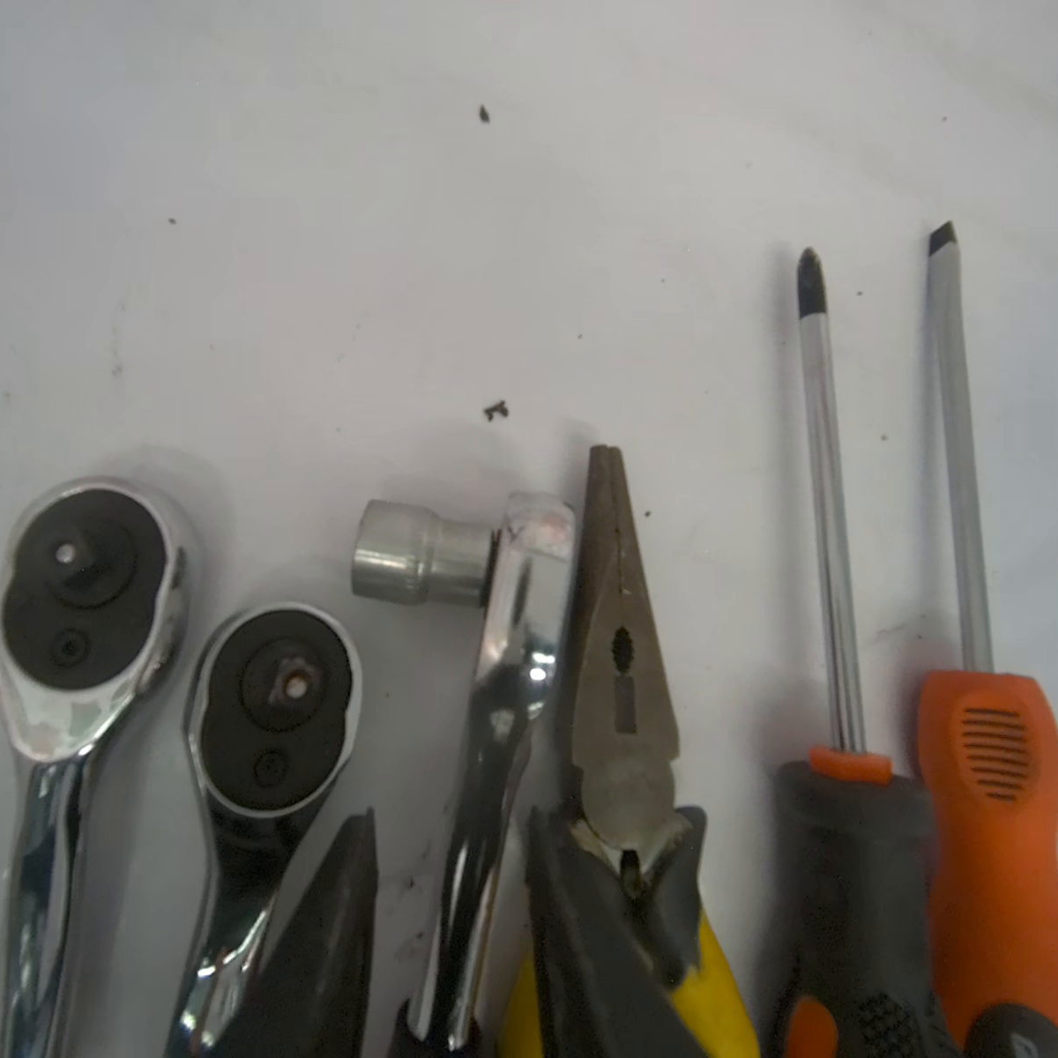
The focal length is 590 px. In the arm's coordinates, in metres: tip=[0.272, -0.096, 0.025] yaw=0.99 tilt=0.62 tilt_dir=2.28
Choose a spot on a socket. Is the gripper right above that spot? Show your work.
Socket: at (420, 555)
Where the gripper would land: (446, 846)
Gap right in the image ~ -0.004 m
Gap up in the image ~ 0.046 m
Image right, in the arm's axes = (cos(yaw), sin(yaw)) = (cos(0.99), sin(0.99)) = (0.549, 0.836)
Image up, in the arm's axes = (-sin(yaw), cos(yaw)) = (-0.836, 0.549)
Move = gap right * image right + gap up * image up = -0.004 * (0.549, 0.836) + 0.046 * (-0.836, 0.549) = (-0.041, 0.022) m
New position = tip + move = (0.272, -0.096) + (-0.041, 0.022) = (0.231, -0.074) m
Distance to move = sqrt((-0.041)**2 + 0.022**2) = 0.047 m
Lined up (within 0.02 m)? 0.047 >= 0.02, so no
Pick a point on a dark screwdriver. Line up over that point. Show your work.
Dark screwdriver: at (854, 871)
Where the gripper would land: (446, 846)
Gap right in the image ~ 0.074 m
Gap up in the image ~ -0.009 m
Image right, in the arm's axes = (cos(yaw), sin(yaw)) = (cos(0.99), sin(0.99)) = (0.549, 0.836)
Image up, in the arm's axes = (-sin(yaw), cos(yaw)) = (-0.836, 0.549)
Move = gap right * image right + gap up * image up = 0.074 * (0.549, 0.836) + (-0.009) * (-0.836, 0.549) = (0.048, 0.057) m
New position = tip + move = (0.272, -0.096) + (0.048, 0.057) = (0.320, -0.039) m
Distance to move = sqrt(0.048**2 + 0.057**2) = 0.075 m
Lined up already (within 0.02 m)? 0.075 >= 0.02, so no
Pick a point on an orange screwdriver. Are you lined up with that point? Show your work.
Orange screwdriver: at (1000, 778)
Where the gripper would land: (446, 846)
Gap right in the image ~ 0.110 m
Gap up in the image ~ 0.004 m
Image right, in the arm's axes = (cos(yaw), sin(yaw)) = (cos(0.99), sin(0.99)) = (0.549, 0.836)
Image up, in the arm's axes = (-sin(yaw), cos(yaw)) = (-0.836, 0.549)
Move = gap right * image right + gap up * image up = 0.110 * (0.549, 0.836) + 0.004 * (-0.836, 0.549) = (0.057, 0.094) m
New position = tip + move = (0.272, -0.096) + (0.057, 0.094) = (0.329, -0.002) m
Distance to move = sqrt(0.057**2 + 0.094**2) = 0.110 m
Lined up (within 0.02 m)? 0.110 >= 0.02, so no
